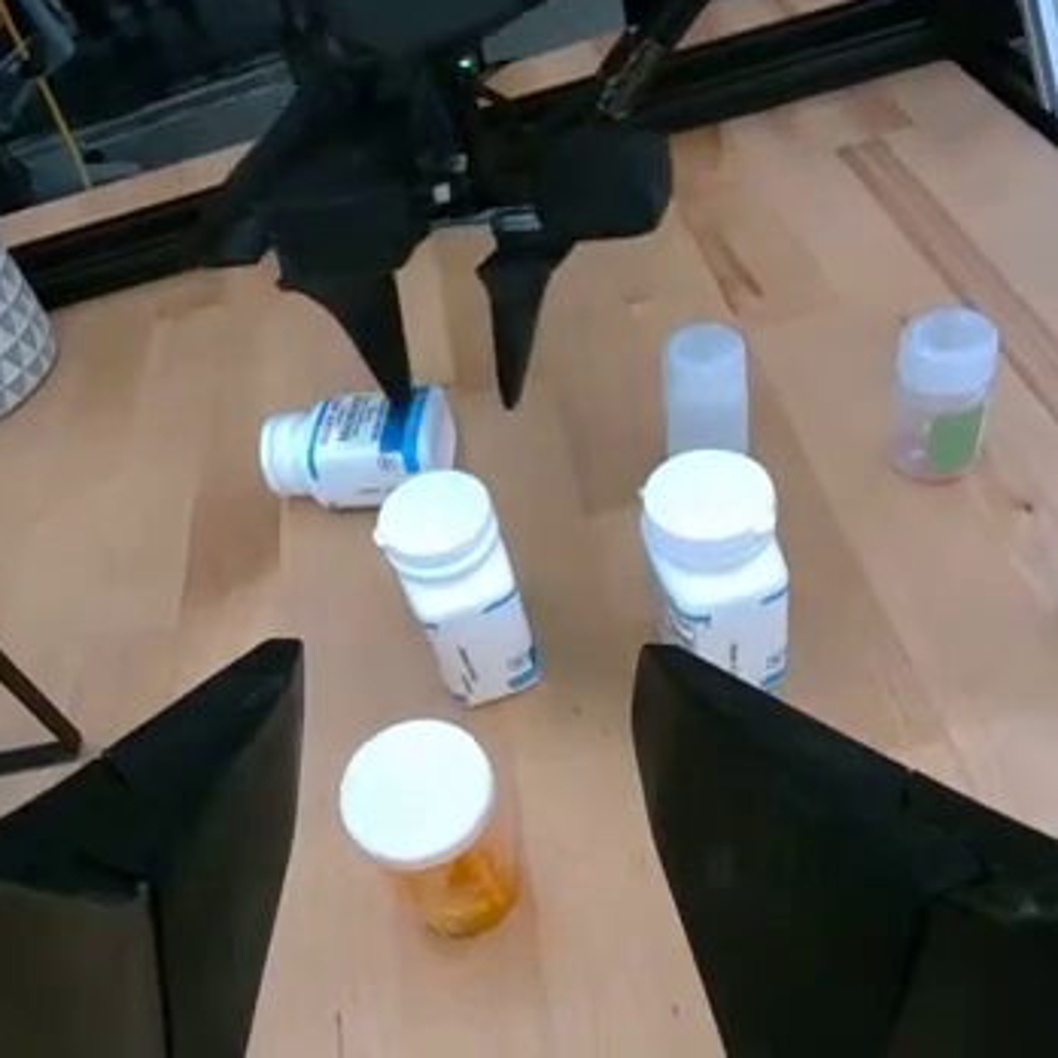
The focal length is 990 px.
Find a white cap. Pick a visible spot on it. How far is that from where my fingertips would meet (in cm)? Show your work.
Where the fingertips would meet: pixel (476, 694), depth ~ 11.0 cm
White cap: pixel (414, 798), depth ~ 28.5 cm
Forward = object depth - fingertip depth = 28.5 - 11.0 = 17.5 cm
Right of the fingertips ~ -0.2 cm
Down from the fingertips ~ 6.1 cm
Distance = sqrt(forward**2 + right**2 + down**2) = sqrt(17.5**2 + (-0.2)**2 + 6.1**2) = 18.5 cm
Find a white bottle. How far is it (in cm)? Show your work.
Pixel: (719, 567)
Opposite edges: (657, 584), (786, 563)
Size in the image = sqrt((786 - 657)**2 + (584 - 563)**2) = 131 px
Actual size ~ 4.0 cm
Distance = focal length * actual size / size in the image = 990 * 4.0 / 131 = 30.2 cm
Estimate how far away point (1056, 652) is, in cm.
32.8
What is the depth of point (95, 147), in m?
3.018
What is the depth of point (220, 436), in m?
0.546
